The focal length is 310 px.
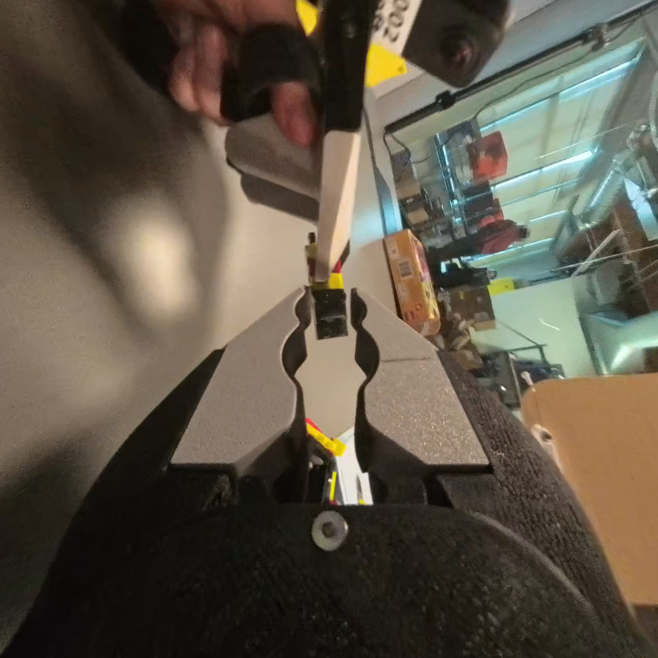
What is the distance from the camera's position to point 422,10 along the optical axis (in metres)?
0.16

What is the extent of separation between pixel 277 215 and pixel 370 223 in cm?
27.2

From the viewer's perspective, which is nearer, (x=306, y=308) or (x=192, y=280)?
(x=306, y=308)

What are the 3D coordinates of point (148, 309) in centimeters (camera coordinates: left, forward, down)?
(7.9, 13.4, -0.9)

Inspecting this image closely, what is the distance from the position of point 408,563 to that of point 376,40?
25.2cm

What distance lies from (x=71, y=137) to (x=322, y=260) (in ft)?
0.36

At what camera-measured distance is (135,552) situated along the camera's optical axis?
0.174ft

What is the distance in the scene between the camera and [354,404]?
0.30 meters

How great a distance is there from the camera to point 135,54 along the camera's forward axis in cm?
14.5

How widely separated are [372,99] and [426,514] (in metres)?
0.86

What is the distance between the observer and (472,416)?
7.4 centimetres

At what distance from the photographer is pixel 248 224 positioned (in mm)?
206

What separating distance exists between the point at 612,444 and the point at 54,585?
1.784ft

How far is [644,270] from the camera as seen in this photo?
451.5 centimetres

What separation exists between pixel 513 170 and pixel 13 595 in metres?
6.01

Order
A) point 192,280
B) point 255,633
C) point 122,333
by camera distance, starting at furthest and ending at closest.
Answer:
1. point 192,280
2. point 122,333
3. point 255,633

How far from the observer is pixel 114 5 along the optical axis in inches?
5.74

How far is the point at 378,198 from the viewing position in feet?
1.83

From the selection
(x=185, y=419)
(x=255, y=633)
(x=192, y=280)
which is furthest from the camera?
(x=192, y=280)

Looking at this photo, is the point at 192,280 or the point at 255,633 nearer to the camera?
the point at 255,633

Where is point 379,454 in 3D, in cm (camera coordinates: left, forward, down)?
(-1.2, 7.2, 2.8)

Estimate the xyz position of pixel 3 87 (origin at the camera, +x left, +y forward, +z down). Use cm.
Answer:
(11.1, 10.3, -8.3)

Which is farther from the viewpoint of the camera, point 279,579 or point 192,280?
point 192,280
